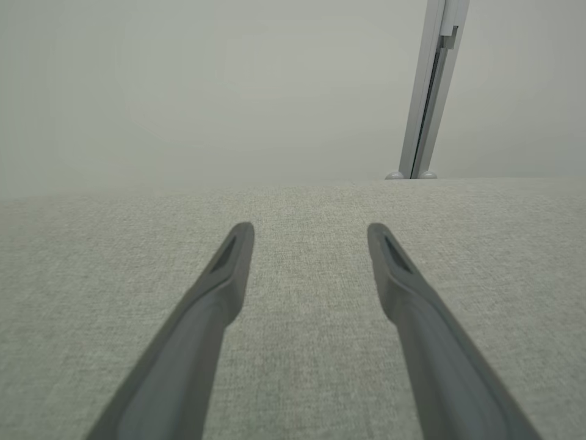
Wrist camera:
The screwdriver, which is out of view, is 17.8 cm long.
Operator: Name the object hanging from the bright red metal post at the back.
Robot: The post is silver-grey, not red, and no separate object clearly hangs from it.
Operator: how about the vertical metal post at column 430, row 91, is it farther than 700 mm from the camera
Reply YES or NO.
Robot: NO
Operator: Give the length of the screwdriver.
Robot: The screwdriver is 17.8 cm long.
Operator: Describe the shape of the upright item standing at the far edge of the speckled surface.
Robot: It is long, straight and narrow, with a groove running along it.
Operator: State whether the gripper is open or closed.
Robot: It is open.
